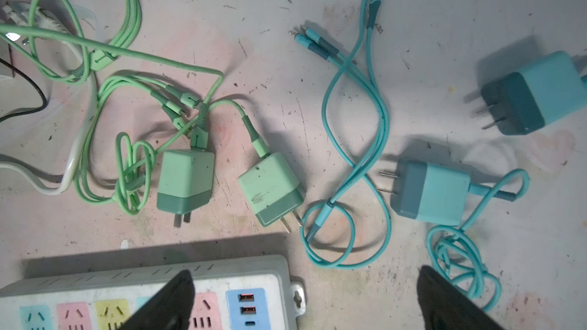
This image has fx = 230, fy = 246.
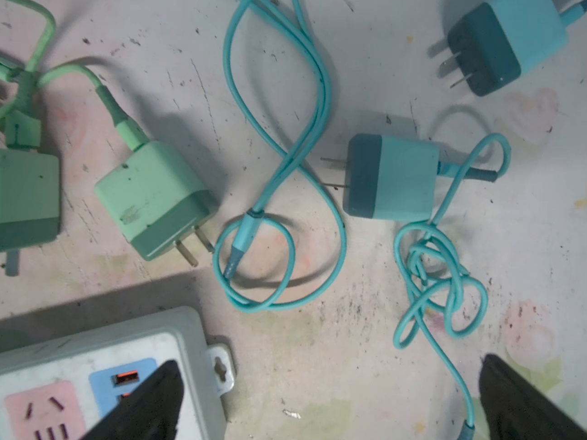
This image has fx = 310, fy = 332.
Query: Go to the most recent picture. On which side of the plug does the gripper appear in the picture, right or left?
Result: Right.
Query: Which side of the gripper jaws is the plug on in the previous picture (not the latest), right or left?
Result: Right.
